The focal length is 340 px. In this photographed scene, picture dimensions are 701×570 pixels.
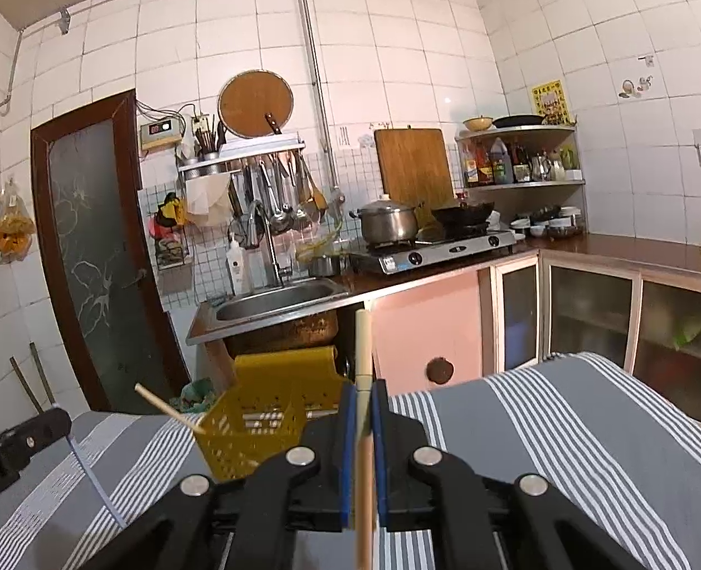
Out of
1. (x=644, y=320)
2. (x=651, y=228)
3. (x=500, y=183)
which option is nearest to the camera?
(x=644, y=320)

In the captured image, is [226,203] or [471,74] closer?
[226,203]

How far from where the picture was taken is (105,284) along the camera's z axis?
1.375 meters

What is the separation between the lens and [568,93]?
150.2cm

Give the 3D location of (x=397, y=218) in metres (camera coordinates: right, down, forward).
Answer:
(0.189, -0.270, 1.378)

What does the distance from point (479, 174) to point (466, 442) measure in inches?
72.42

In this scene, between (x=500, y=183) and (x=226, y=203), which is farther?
(x=500, y=183)

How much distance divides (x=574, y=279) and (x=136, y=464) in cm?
164.8

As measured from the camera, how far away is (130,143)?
1.298m

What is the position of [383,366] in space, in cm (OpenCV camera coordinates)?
(12.8, 32.0, 132.1)

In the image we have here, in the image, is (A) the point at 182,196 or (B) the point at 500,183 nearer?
(A) the point at 182,196

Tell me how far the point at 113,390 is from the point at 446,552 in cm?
196.2

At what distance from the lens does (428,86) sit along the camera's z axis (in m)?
1.778

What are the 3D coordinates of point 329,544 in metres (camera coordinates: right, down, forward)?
(-0.023, 0.245, 0.257)

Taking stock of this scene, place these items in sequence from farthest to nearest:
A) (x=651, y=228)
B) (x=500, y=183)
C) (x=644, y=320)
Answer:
(x=500, y=183) → (x=651, y=228) → (x=644, y=320)

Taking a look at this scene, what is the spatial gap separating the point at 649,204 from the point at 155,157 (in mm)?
2469

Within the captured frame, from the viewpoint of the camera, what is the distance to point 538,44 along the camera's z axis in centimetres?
154.1

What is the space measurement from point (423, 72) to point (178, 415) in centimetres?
213.0

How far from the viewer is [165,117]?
1.313m

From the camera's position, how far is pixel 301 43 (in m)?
1.497

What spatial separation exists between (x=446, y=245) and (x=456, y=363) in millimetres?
533

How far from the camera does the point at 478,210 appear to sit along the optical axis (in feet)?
4.812

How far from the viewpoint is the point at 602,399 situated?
0.351 metres
